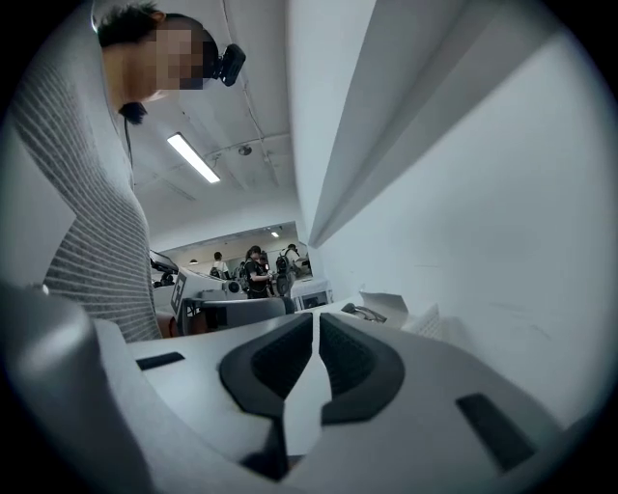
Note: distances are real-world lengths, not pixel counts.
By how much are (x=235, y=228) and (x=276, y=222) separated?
1068 mm

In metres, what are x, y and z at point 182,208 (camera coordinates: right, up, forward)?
(-3.594, 1.022, 3.299)

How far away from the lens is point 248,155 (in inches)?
97.56

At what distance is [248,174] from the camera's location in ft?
10.170

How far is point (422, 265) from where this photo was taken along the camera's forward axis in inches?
13.54

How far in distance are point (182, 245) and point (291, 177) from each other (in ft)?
11.428

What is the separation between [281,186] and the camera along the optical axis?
364.9 cm

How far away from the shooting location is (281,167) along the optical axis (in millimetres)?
3125

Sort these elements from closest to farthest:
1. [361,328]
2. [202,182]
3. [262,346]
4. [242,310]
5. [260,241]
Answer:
1. [262,346]
2. [361,328]
3. [242,310]
4. [202,182]
5. [260,241]

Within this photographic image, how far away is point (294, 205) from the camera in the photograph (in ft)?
11.877

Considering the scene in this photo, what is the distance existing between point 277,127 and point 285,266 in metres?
2.917

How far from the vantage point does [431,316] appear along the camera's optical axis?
0.858 feet

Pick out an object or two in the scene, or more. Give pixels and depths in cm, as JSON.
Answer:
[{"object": "case", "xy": [387, 310], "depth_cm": 28.7}]

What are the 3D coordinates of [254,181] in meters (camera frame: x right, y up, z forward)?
(-1.439, 1.636, 3.474)

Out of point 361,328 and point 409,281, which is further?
point 409,281

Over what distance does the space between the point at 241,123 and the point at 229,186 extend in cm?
217.5

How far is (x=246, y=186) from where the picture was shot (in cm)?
349.2

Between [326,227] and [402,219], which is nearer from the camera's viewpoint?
[402,219]
